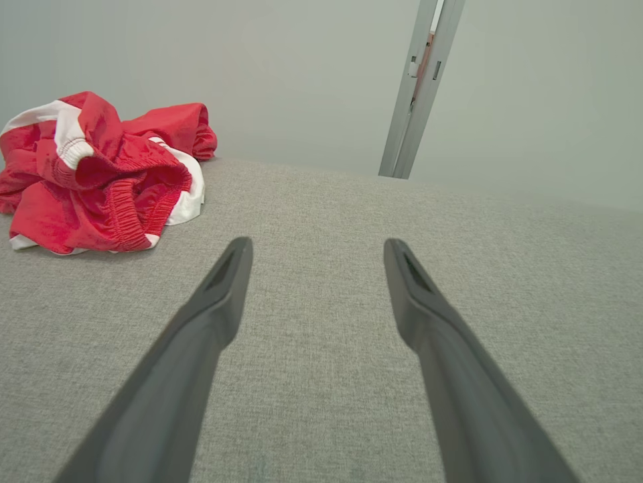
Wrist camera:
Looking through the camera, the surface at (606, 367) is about 0.235 m away.
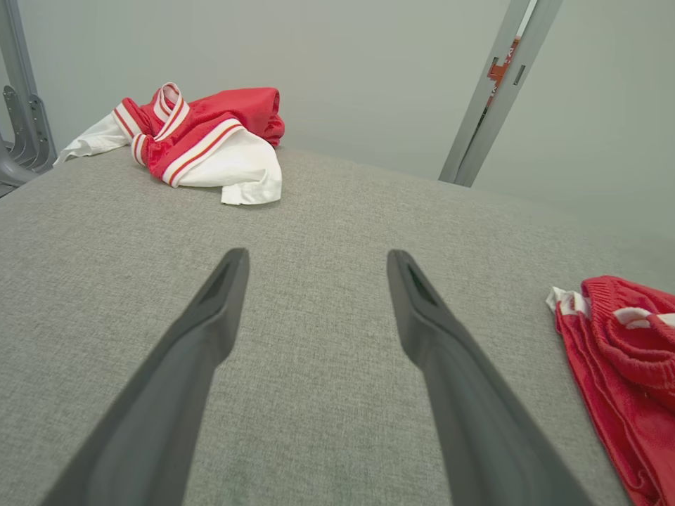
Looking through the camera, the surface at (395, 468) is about 0.174 m away.
